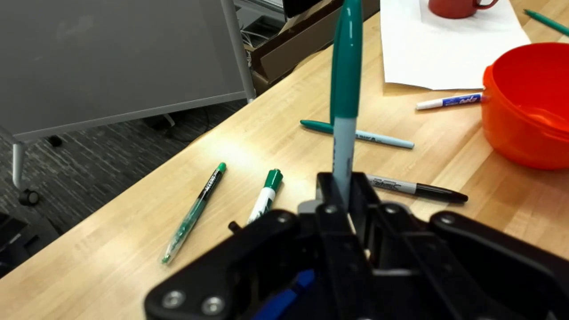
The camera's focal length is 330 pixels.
### How far from the camera would you say the green marker at pixel <346, 89> is?
around 15.0 cm

### Locate the table and estimate the distance from the camera (cm).
<125, 254>, 35.9 cm

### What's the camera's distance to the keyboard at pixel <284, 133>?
keyboard not found

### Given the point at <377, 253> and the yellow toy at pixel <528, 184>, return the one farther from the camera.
yellow toy not visible

### Compute the norm of the vector from the point at <245, 151> to the point at <223, 266>.
around 33.5 cm

### Where along the depth axis is the point at <177, 230>, counting from the camera?
around 35.8 cm

